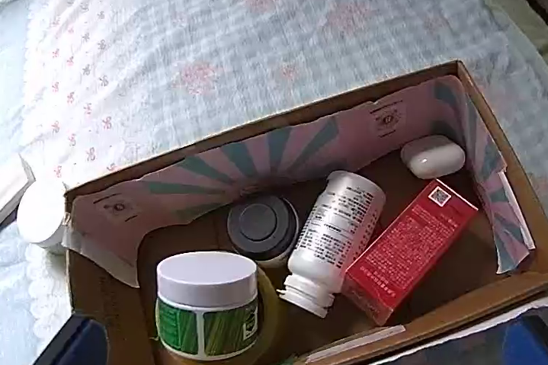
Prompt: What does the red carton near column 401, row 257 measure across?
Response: Around 4.1 cm.

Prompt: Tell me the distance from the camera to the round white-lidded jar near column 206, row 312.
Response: Around 28.4 cm.

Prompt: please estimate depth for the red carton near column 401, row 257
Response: Around 31.0 cm.

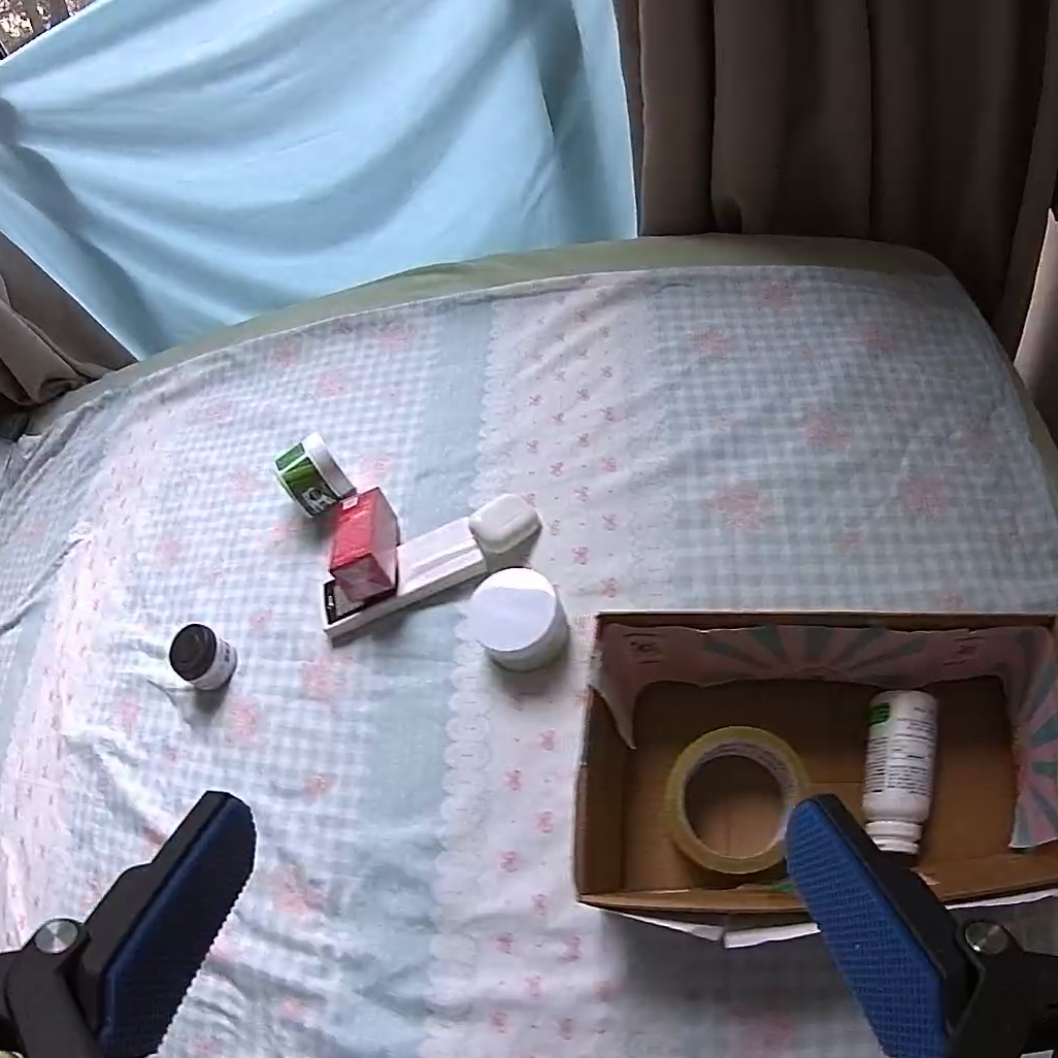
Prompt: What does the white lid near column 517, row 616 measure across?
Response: Around 7.9 cm.

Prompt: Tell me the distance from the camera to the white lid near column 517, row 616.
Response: Around 47.1 cm.

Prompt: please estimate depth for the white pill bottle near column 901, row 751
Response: Around 34.7 cm.

